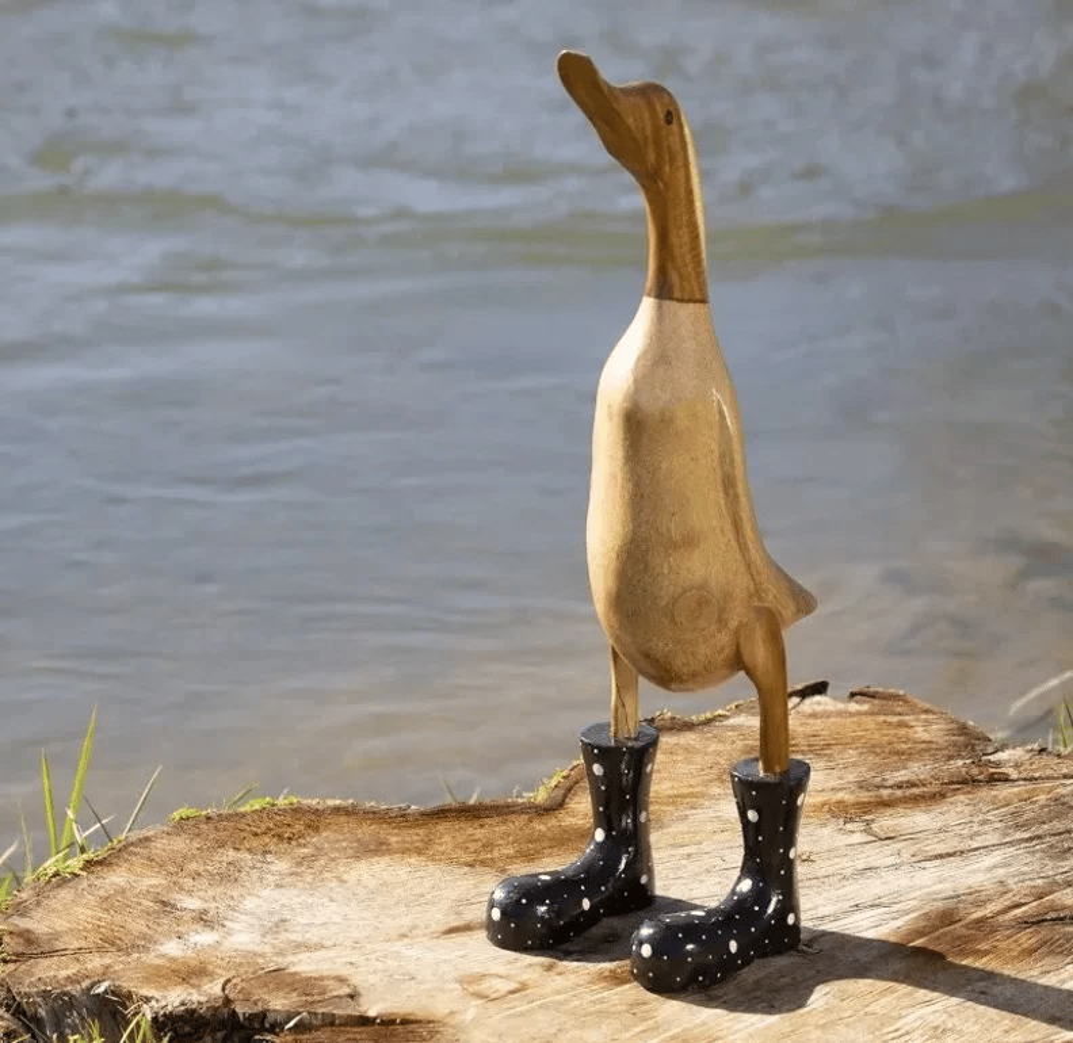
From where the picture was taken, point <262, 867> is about 125.7 cm away.
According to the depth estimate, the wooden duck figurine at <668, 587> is 111.7 cm from the camera.
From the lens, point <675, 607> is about 111.9 cm away.
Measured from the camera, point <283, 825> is 130.4 cm away.
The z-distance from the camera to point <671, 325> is 111.1 cm.
